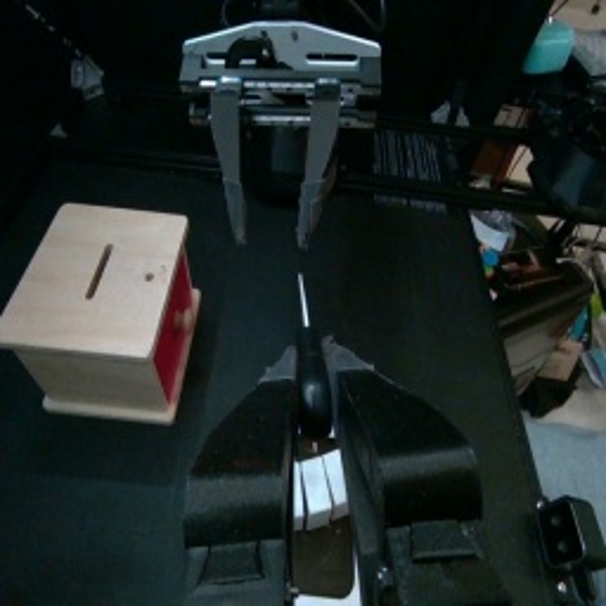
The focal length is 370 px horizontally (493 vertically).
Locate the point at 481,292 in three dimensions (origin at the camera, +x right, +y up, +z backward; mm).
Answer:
(272, 16, -563)

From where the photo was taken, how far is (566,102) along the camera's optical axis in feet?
2.459

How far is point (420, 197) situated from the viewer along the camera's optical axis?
0.664 m

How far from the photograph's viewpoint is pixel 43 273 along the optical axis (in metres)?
0.372

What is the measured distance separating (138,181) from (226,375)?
13.41 inches

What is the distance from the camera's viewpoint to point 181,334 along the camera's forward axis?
1.447 feet

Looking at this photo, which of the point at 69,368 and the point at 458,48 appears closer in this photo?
the point at 69,368

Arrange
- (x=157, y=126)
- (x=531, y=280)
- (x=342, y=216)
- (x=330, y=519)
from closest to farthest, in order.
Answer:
(x=330, y=519) → (x=342, y=216) → (x=157, y=126) → (x=531, y=280)

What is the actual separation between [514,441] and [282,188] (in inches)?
17.00

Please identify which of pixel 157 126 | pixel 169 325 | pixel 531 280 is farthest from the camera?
pixel 531 280

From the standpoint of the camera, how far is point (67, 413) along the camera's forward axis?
1.359 ft

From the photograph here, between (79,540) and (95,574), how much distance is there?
31 mm

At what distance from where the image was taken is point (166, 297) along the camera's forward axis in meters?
0.369

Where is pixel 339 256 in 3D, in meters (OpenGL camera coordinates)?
(0.056, 0.057, -0.573)

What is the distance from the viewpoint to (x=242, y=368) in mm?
463

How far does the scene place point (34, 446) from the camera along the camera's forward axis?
0.398 m

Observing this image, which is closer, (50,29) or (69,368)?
(69,368)

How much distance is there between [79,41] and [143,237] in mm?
546

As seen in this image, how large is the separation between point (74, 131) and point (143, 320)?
51.1 cm

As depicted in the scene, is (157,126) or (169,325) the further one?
(157,126)

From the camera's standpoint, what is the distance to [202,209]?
0.603 meters

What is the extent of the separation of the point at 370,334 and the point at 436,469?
1.433ft

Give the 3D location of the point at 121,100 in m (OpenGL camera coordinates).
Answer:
(-0.373, 0.317, -0.756)
